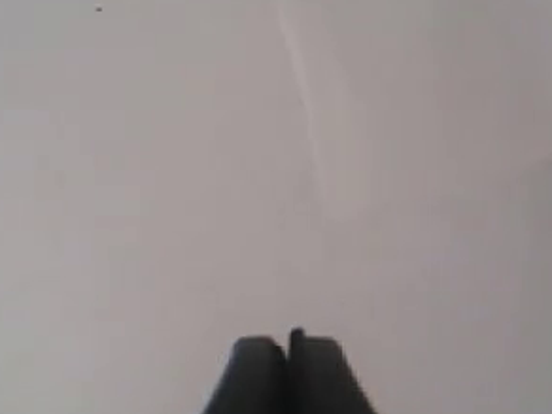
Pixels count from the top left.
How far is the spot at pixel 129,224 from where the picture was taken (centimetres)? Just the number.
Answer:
34.0
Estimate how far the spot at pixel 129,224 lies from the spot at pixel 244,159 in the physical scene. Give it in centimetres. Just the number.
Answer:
4.8
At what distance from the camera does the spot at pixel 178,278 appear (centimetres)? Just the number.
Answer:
34.0
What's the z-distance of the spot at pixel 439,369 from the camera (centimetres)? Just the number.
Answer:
33.9
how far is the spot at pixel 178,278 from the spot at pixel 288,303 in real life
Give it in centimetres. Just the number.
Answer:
4.1
